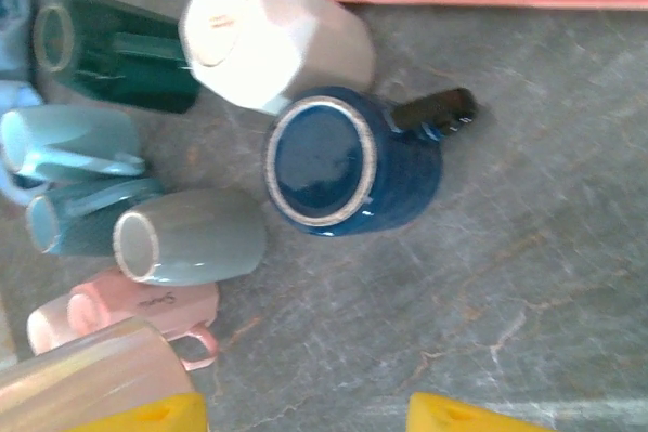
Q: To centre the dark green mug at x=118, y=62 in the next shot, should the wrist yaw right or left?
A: Left.
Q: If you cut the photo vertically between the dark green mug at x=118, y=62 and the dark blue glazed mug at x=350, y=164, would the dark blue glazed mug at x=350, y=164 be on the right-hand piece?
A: Yes.
